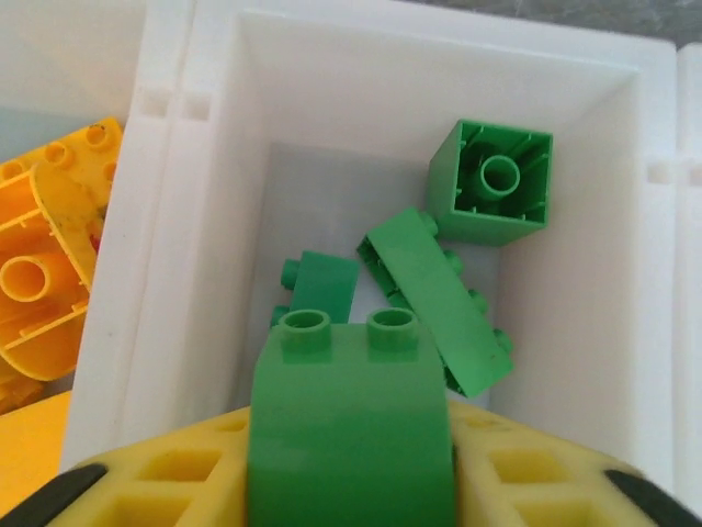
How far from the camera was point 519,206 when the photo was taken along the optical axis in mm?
148

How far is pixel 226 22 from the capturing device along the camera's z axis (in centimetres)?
10.1

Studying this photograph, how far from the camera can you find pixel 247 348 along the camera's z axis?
0.162 m

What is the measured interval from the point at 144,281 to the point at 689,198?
131mm

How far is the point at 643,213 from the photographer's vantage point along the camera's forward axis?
0.358 ft

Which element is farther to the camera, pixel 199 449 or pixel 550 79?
pixel 550 79

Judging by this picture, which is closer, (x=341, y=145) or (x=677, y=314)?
(x=677, y=314)

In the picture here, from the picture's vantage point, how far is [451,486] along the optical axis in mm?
64

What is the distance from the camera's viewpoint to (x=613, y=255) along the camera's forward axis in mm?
115

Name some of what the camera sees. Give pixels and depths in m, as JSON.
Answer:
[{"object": "green lego", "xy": [349, 417], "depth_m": 0.066}]

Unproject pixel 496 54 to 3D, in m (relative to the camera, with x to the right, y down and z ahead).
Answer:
(0.037, -0.052, 0.106)

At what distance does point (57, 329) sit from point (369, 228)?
0.112 metres

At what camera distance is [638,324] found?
0.348 feet

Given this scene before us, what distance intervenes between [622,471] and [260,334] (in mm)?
125

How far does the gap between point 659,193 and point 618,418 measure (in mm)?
58

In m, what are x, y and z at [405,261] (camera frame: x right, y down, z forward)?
(0.020, -0.001, 0.142)

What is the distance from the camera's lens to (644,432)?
103 mm

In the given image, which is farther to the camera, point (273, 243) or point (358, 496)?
point (273, 243)
